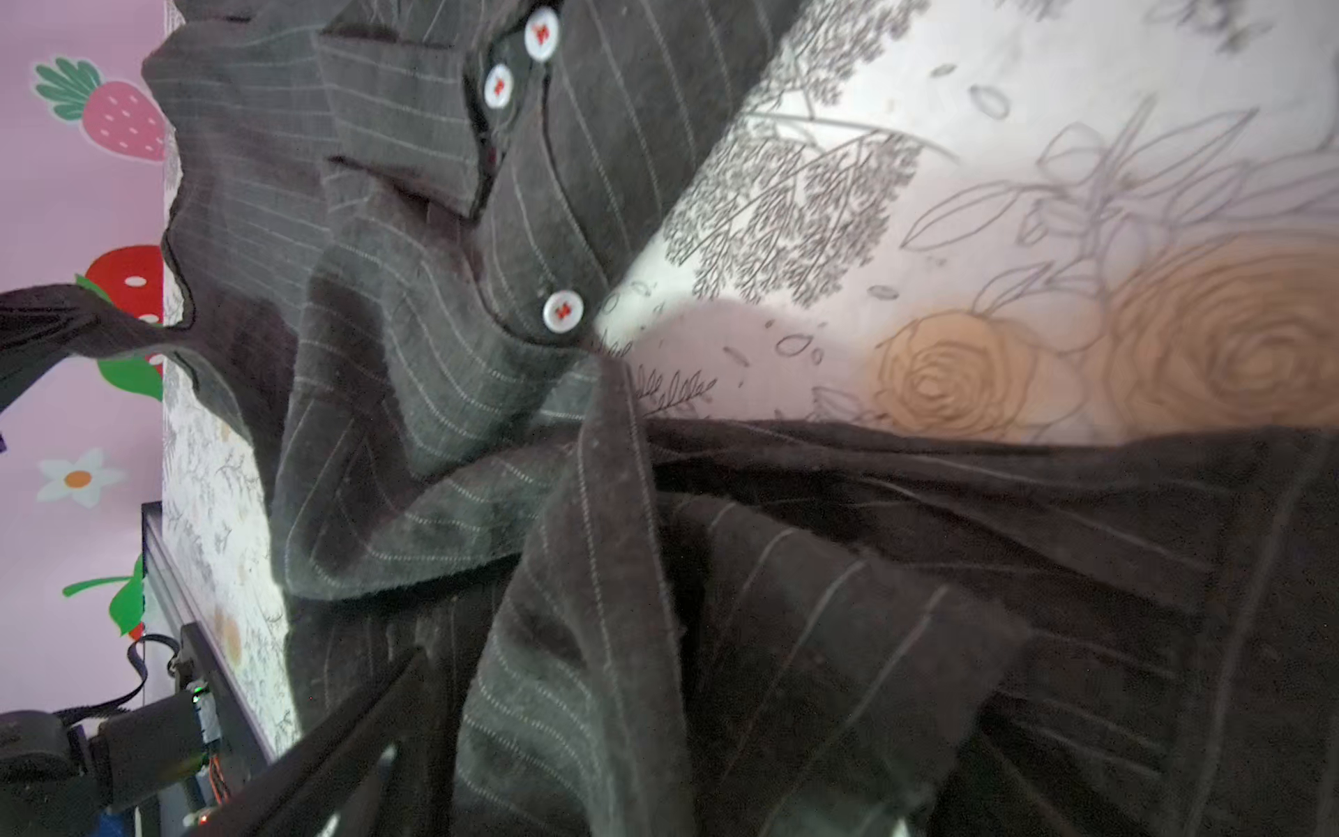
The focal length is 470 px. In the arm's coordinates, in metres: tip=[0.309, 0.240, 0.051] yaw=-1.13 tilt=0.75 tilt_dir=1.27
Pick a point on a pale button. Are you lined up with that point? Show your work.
Pale button: pixel (565, 306)
Spot straight below the gripper: (737, 611)
Error right in the image ≈ -0.042 m
Error up in the image ≈ 0.077 m
Image right, in the arm's axes = (cos(yaw), sin(yaw)) = (cos(-1.13), sin(-1.13)) = (0.427, -0.904)
Image up, in the arm's axes = (-sin(yaw), cos(yaw)) = (0.904, 0.427)
Move = error right × image right + error up × image up = -0.042 × (0.427, -0.904) + 0.077 × (0.904, 0.427) = (0.052, 0.071) m
Target = tip + move = (0.309, 0.240) + (0.052, 0.071) = (0.361, 0.311) m
Length of the move = √(0.052² + 0.071²) = 0.088 m
Lined up (within 0.02 m)? 0.088 ≥ 0.02, so no
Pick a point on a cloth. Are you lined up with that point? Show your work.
Cloth: pixel (1062, 588)
Spot straight below the gripper: (737, 611)
Error right in the image ≈ 0.066 m
Error up in the image ≈ 0.019 m
Image right, in the arm's axes = (cos(yaw), sin(yaw)) = (cos(-1.13), sin(-1.13)) = (0.427, -0.904)
Image up, in the arm's axes = (-sin(yaw), cos(yaw)) = (0.904, 0.427)
Move = error right × image right + error up × image up = 0.066 × (0.427, -0.904) + 0.019 × (0.904, 0.427) = (0.045, -0.052) m
Target = tip + move = (0.309, 0.240) + (0.045, -0.052) = (0.354, 0.188) m
Length of the move = √(0.045² + (-0.052)²) = 0.069 m
Lined up (within 0.02 m)? 0.069 ≥ 0.02, so no
